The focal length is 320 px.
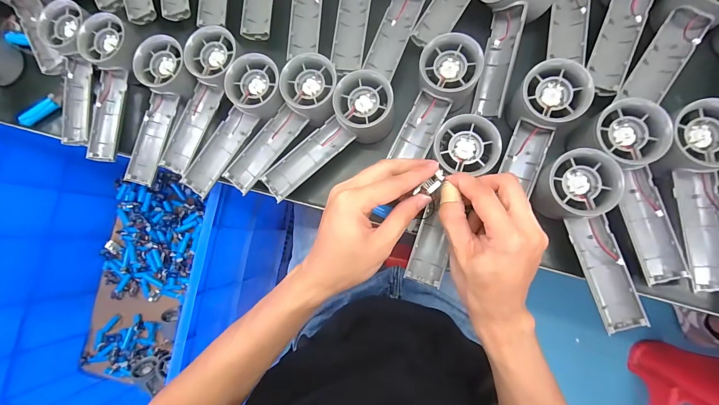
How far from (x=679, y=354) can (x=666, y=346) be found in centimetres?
3.7

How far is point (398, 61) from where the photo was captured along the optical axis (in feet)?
1.084

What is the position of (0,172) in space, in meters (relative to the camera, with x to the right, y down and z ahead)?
(-0.651, -0.054, 0.578)

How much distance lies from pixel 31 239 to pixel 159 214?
8.99 inches

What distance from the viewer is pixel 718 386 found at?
0.749 metres

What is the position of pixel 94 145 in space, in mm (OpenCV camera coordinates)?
(-301, -64, 361)

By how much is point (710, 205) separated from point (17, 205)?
1.024 meters

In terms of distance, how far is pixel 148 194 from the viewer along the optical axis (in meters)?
0.788

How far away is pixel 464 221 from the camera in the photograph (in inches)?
10.22

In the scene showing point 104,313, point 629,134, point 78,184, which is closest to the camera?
point 629,134

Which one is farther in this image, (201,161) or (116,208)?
(116,208)

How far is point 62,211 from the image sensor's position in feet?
2.293

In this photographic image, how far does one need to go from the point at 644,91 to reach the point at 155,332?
1008 mm

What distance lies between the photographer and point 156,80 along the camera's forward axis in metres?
0.341

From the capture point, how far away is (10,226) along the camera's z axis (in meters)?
0.610

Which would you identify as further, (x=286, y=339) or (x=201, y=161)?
(x=201, y=161)

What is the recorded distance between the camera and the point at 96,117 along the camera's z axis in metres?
0.369

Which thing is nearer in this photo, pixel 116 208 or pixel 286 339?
pixel 286 339

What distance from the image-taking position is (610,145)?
0.906 feet

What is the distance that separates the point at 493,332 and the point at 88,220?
0.895m

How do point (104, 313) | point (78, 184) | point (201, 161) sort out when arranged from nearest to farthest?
1. point (201, 161)
2. point (78, 184)
3. point (104, 313)

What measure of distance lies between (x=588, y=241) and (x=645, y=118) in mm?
115

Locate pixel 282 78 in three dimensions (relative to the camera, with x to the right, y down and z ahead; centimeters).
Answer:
(-7.7, -12.3, 31.6)
